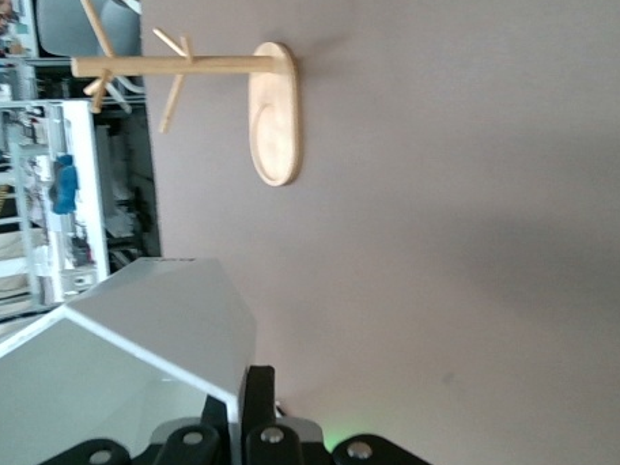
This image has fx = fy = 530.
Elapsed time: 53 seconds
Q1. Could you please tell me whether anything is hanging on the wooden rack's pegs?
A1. No, the pegs are empty.

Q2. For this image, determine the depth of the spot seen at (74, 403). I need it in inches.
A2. 7.0 in or so.

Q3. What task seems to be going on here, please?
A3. The gripper seems to be working near a wooden rack and a pale, angular container, though the exact task isn't clear.

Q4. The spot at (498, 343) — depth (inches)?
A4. About 20.8 in from the camera.

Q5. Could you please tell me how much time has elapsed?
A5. 53 seconds

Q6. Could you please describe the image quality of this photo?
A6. The photo is somewhat soft and grainy, with muted colours.

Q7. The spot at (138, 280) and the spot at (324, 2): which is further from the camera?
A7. I think the spot at (324, 2).

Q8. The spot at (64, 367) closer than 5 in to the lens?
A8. No

